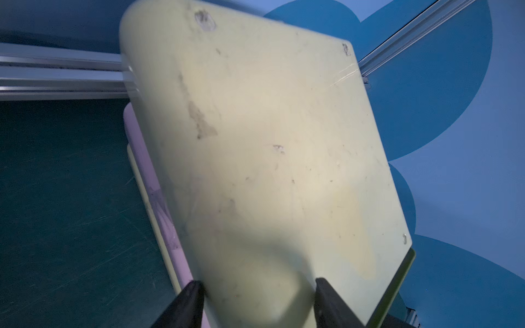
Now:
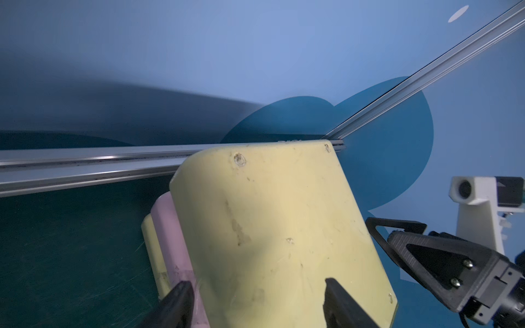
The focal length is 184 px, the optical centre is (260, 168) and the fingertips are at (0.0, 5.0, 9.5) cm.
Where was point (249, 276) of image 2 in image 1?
[213, 180]
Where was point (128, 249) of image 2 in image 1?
[117, 181]
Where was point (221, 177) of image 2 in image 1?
[171, 35]
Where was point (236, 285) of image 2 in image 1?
[195, 191]
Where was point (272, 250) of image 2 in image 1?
[250, 154]
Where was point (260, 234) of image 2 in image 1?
[233, 130]
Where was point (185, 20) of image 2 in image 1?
out of view
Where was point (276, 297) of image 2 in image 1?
[253, 212]
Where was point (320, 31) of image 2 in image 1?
out of view
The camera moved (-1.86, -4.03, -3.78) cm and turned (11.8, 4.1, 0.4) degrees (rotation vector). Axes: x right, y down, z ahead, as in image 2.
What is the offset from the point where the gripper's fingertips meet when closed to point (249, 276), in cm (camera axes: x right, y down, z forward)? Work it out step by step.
In image 1: (213, 180)
Lens distortion: small, but non-square pixels can throw off triangulation
Depth ≈ 11.3 cm
Right of the camera ≈ -0.7 cm
Down from the camera ≈ 6.2 cm
Offset = (right, down, depth) - fingertips = (-0.7, 6.2, 11.3) - (0.0, 5.0, 9.5) = (-0.7, 1.2, 1.8) cm
If I closed now, would that point be between the fingertips? no
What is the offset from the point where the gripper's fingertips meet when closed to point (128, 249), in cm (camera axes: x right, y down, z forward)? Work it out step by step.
In image 1: (117, 181)
Lens distortion: small
With the camera's turn undone = (117, 181) rotated by (-11.8, -4.1, -0.4) degrees = (89, 224)
Parallax in x = 89 - 128 = -39 px
Pixels from centre = 89 - 260 = -171 px
Depth = (focal length · move right - pixels from centre · move ahead) / parallax = (184 · (-1.86) - (-171) · (-3.78)) / (-39) = (-342.24 - 646.38) / (-39) = -988.62 / (-39) = 25.3 cm
Right of the camera ≈ -18.3 cm
Down from the camera ≈ 10.4 cm
Offset = (right, down, depth) - fingertips = (-18.3, 10.4, 25.3) - (0.0, 5.0, 9.5) = (-18.3, 5.4, 15.8) cm
If I closed now, would that point be between the fingertips? no
